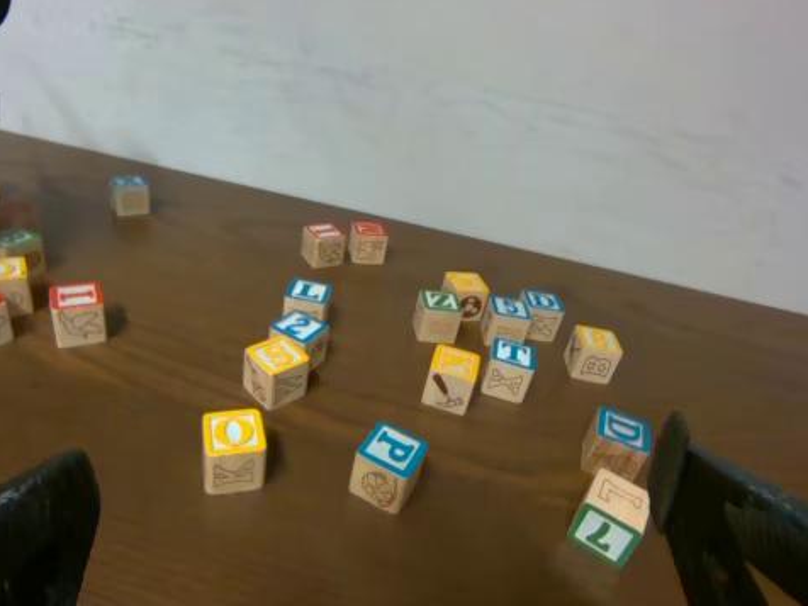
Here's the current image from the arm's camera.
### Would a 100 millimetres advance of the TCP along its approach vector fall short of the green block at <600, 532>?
yes

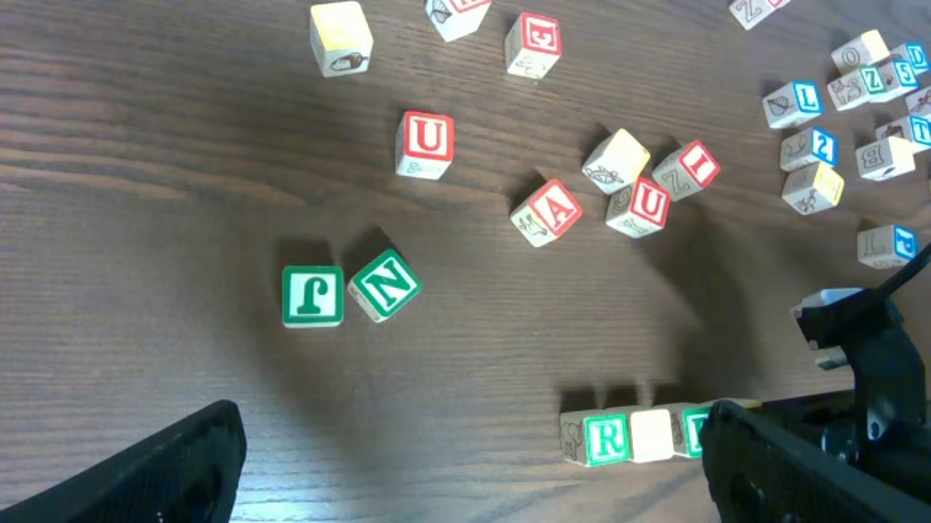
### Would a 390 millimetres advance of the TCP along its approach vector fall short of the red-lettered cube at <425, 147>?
no

